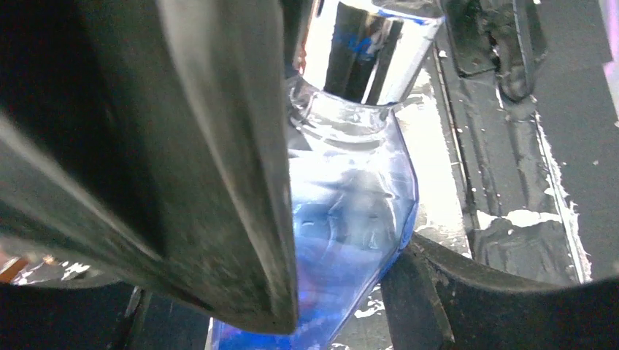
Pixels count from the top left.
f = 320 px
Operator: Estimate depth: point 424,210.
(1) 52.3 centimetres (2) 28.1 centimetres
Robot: 2
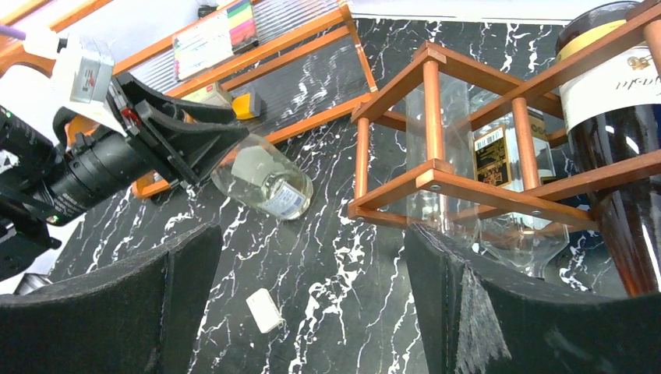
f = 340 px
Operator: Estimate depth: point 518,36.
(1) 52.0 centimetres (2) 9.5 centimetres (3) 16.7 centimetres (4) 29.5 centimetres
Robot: 1
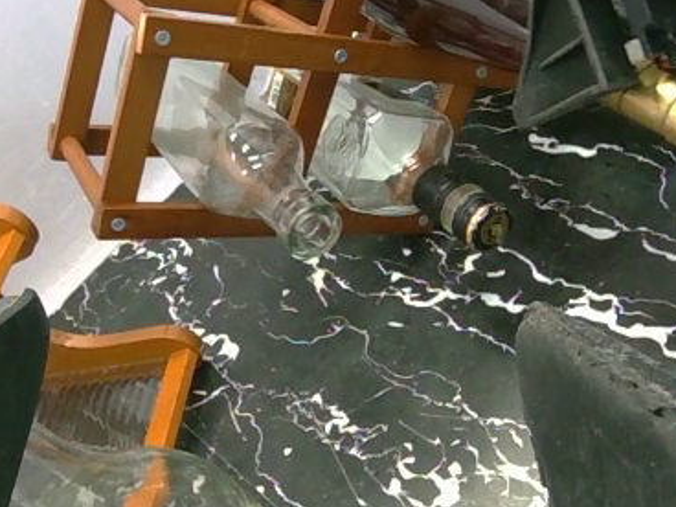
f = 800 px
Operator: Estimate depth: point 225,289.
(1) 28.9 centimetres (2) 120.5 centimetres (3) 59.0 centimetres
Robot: 3
